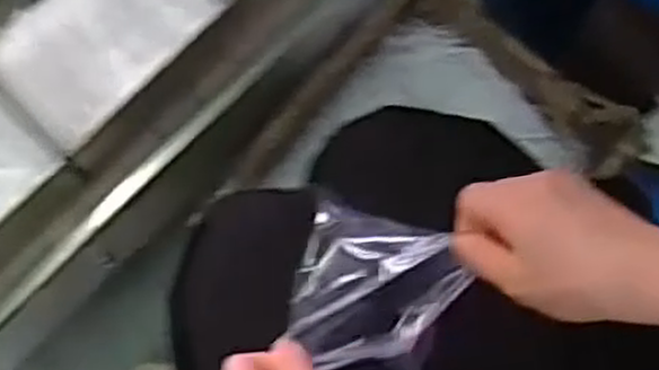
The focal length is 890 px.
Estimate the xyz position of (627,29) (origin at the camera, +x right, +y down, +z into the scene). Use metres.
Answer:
(0.238, -0.124, 0.737)

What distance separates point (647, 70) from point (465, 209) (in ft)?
1.112

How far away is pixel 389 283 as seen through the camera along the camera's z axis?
49.4 centimetres

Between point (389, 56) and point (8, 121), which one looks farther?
point (389, 56)

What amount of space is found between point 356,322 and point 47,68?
0.271 metres

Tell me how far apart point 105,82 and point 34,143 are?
62 mm

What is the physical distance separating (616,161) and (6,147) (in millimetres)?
487

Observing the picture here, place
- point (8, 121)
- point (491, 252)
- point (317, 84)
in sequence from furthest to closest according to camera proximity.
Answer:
point (317, 84) → point (8, 121) → point (491, 252)

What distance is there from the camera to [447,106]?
860 mm

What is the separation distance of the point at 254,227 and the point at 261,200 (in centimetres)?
2.1

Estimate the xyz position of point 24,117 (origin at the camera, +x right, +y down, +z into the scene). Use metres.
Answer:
(-0.202, -0.045, 0.582)

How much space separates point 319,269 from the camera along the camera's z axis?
0.519 metres

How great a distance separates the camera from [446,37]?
888mm

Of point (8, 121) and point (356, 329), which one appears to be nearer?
point (356, 329)

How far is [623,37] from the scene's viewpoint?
74.5cm

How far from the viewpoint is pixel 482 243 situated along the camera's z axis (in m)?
0.466

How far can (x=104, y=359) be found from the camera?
90.7 cm

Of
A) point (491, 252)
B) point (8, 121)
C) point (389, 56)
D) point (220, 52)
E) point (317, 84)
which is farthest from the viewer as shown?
point (389, 56)

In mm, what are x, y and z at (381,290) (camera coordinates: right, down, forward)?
(29, 58, 496)

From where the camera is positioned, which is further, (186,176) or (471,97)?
(471,97)

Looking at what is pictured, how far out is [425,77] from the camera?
2.878 ft

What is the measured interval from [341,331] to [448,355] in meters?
0.098

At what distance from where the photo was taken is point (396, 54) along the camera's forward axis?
0.865 metres
